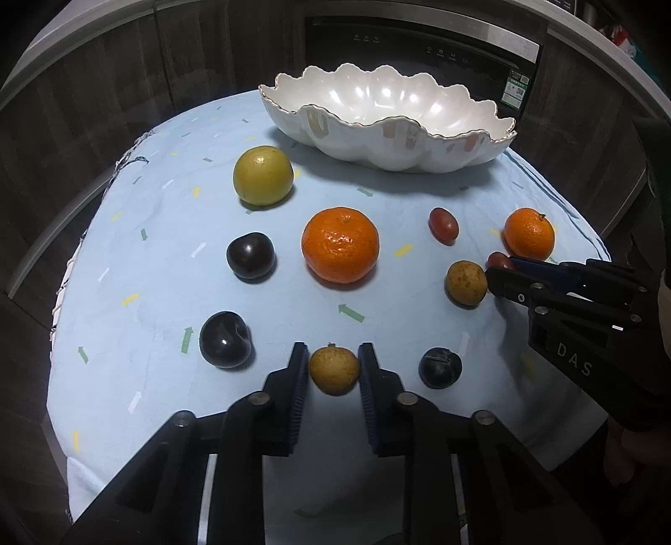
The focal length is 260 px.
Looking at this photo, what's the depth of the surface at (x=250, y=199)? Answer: 18.1 centimetres
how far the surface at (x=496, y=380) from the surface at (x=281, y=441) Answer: 12.2 centimetres
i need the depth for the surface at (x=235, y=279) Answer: 15.4 centimetres
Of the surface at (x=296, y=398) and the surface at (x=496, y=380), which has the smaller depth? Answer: The surface at (x=296, y=398)
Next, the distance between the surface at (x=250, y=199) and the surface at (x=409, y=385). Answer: 16.5 centimetres
